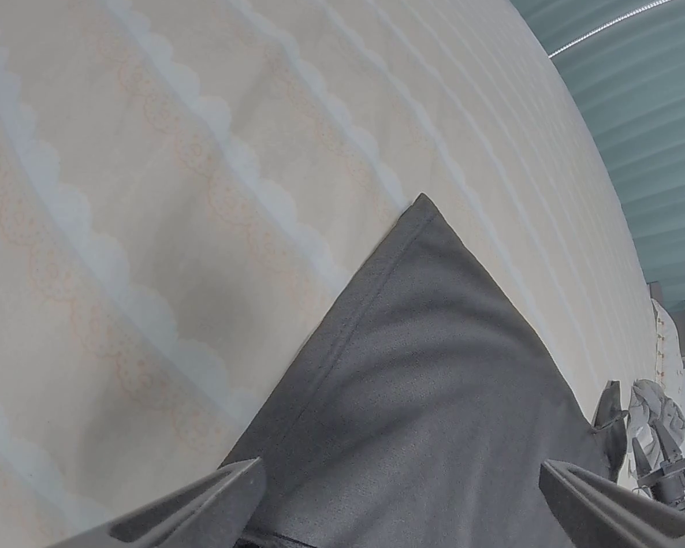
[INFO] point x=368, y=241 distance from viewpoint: 7 inches.
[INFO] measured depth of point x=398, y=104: 9 inches.
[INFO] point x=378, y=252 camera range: 7 inches.
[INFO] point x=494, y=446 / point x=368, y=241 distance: 7 inches.
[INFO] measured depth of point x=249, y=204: 6 inches.
